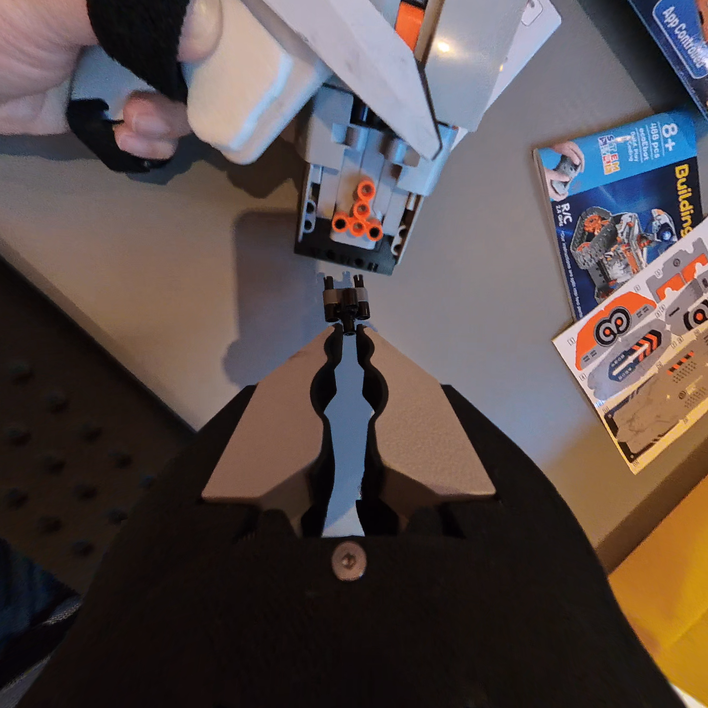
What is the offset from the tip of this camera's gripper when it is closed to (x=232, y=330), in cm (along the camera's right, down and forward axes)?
(-7.3, -0.1, 3.0)

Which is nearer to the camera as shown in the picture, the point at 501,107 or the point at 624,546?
the point at 501,107

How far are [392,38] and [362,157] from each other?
0.142ft

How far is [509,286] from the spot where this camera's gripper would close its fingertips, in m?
0.128

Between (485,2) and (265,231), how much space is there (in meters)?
0.136

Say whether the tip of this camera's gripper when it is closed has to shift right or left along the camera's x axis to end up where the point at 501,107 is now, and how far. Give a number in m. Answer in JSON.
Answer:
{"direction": "right", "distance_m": 0.100}

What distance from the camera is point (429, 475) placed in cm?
6.8

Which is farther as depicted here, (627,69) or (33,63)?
(627,69)

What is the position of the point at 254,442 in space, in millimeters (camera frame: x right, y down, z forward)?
(-26, 23, 76)

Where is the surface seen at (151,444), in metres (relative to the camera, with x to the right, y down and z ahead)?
(-0.111, 0.049, 0.163)

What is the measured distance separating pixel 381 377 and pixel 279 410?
34 mm

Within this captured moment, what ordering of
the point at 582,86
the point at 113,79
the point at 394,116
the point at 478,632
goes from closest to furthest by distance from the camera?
1. the point at 478,632
2. the point at 394,116
3. the point at 113,79
4. the point at 582,86

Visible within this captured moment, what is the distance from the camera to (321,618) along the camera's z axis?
0.044 m

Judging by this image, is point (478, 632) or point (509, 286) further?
point (509, 286)

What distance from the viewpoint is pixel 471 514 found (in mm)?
61

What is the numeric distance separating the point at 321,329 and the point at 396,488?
0.134 m

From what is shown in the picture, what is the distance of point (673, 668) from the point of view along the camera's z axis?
17.6 centimetres

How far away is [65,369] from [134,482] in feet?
0.227

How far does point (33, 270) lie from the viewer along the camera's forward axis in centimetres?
16.5

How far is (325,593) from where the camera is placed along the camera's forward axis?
0.046 meters

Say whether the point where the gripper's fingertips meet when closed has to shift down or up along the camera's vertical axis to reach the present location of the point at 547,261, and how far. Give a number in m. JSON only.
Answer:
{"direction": "up", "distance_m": 0.053}

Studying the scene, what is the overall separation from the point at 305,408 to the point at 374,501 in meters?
0.146

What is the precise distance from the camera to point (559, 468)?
22.5 centimetres

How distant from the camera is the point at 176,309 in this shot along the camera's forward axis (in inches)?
6.99

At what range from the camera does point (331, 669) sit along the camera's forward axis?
0.129 feet

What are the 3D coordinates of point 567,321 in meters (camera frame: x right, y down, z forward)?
(0.157, -0.024, 0.218)

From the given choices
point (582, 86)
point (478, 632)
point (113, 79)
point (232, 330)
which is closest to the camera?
point (478, 632)
